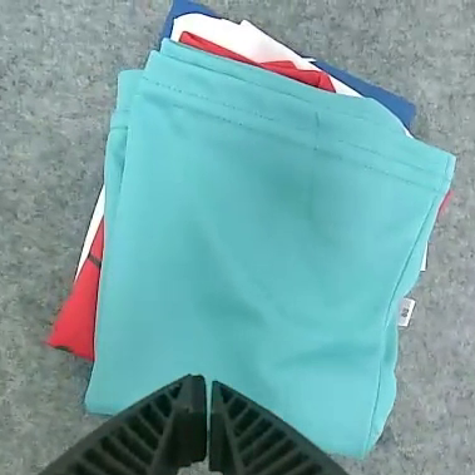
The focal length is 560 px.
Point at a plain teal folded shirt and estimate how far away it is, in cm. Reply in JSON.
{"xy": [265, 263], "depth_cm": 25.7}
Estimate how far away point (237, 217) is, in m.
0.253
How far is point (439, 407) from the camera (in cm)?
34.9
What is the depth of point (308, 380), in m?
0.258
